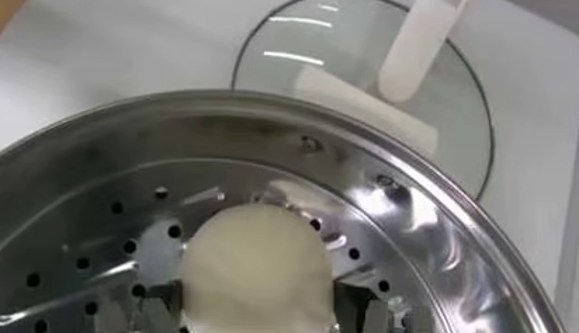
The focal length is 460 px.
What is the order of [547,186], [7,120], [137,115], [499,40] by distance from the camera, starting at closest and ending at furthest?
[137,115], [7,120], [547,186], [499,40]

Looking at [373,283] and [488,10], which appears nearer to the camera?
[373,283]

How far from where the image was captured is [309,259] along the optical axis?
227 millimetres

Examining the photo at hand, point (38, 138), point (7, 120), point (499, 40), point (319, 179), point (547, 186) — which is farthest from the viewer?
point (499, 40)

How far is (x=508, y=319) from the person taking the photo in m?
0.212

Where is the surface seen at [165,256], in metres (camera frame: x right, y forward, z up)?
(-0.066, 0.237, -0.048)

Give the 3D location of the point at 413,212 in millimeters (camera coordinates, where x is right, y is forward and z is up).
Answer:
(61, 237, -23)

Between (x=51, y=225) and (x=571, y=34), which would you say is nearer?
(x=51, y=225)

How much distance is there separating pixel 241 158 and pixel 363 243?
8.5 centimetres

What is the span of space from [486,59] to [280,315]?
0.448 meters

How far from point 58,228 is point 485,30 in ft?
1.709

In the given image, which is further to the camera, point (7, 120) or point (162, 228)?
point (7, 120)

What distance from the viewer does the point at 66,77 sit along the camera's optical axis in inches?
16.43

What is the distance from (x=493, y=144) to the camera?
51.5 cm

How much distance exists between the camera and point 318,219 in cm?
26.7

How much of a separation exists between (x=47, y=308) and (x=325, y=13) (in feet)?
1.364

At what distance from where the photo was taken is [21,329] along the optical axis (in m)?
0.207

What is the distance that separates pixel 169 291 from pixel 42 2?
1.236ft

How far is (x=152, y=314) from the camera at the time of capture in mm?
164

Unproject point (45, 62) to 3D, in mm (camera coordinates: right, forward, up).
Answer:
(-233, 417, 100)

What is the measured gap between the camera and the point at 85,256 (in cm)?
22.5

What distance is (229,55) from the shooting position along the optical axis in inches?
18.50

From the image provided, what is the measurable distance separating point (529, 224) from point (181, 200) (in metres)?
0.389
